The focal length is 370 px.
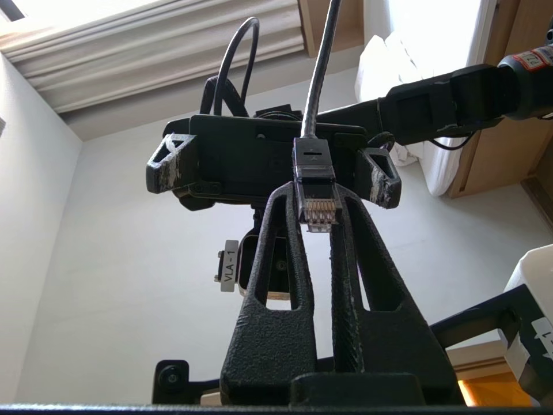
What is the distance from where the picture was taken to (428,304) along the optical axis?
1.451 meters

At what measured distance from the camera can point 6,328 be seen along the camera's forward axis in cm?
167.2

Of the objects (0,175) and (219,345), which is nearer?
(219,345)

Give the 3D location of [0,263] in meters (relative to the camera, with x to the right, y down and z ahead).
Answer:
(-1.281, 0.258, 1.735)

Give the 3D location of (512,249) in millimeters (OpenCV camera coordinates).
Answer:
(966, 171, 1501)

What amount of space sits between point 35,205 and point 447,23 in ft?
6.946

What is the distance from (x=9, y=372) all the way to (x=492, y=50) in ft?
7.340

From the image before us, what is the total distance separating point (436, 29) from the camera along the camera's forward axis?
4.212ft

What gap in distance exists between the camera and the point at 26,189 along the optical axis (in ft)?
6.562

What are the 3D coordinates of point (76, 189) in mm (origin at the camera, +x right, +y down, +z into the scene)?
(-1234, -109, 2310)

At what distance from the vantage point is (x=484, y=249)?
152.7 cm

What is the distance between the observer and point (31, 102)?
2205 mm

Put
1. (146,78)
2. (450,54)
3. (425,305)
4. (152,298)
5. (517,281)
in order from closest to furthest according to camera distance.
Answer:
(517,281) < (450,54) < (425,305) < (152,298) < (146,78)

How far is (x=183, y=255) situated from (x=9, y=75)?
4.795ft

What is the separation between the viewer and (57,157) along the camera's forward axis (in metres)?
2.294

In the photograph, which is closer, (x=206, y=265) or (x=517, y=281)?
(x=517, y=281)

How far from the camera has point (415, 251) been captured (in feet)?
5.246

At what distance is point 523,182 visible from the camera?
1.655 metres

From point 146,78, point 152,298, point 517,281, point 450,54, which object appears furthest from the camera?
point 146,78

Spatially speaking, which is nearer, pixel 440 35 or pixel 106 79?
pixel 440 35

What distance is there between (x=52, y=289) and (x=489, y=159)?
214.6 cm

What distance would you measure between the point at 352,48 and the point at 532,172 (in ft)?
4.239

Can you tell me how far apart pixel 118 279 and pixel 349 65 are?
1873mm
